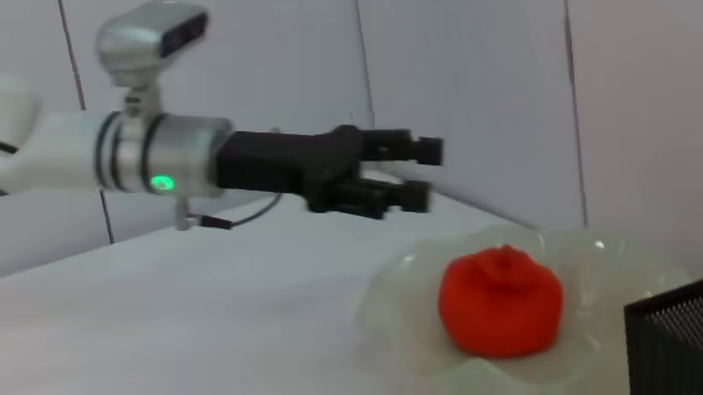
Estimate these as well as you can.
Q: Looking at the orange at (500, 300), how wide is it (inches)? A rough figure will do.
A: About 3 inches across.
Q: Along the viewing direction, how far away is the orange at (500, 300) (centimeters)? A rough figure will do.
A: Roughly 51 centimeters.
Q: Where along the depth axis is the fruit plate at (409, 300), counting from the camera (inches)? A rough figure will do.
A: I'd say 23 inches.
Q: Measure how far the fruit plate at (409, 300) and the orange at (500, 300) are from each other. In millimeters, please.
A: ~88 millimeters
